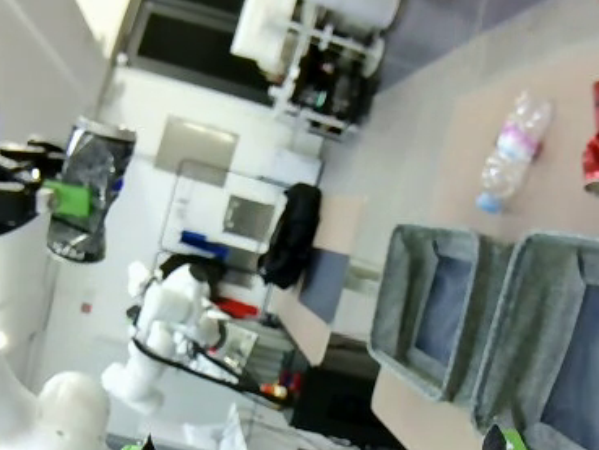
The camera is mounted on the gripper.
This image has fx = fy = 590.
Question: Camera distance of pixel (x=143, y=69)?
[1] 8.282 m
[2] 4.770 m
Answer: [2] 4.770 m

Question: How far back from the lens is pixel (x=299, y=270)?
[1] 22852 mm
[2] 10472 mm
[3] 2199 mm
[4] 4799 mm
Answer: [3] 2199 mm

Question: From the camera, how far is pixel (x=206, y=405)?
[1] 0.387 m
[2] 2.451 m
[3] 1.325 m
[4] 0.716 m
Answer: [2] 2.451 m

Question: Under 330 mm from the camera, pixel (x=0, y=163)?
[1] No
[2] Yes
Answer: [1] No

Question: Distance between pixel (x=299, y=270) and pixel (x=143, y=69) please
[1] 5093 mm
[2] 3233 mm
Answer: [2] 3233 mm

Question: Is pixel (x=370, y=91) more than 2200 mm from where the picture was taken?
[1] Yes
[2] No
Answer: [1] Yes

